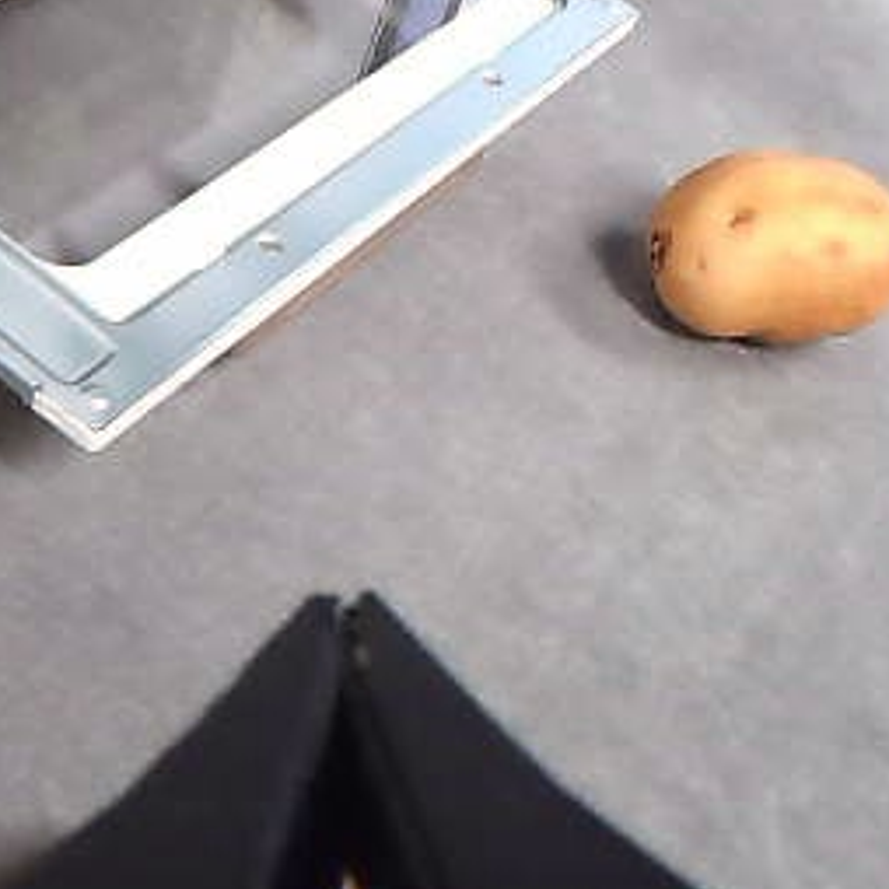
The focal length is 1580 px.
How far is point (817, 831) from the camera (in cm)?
41.8
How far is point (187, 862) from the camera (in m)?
0.087
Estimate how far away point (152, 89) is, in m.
0.520
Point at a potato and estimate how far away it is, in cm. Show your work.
Location: (778, 246)
Opposite edges: (787, 152), (787, 341)
Size in pixels = 341 - 152 = 189 px
Physical size ≈ 6.1 cm
Distance = focal length · physical size / size in pixels = 1580 · 6.1 / 189 = 51.0 cm
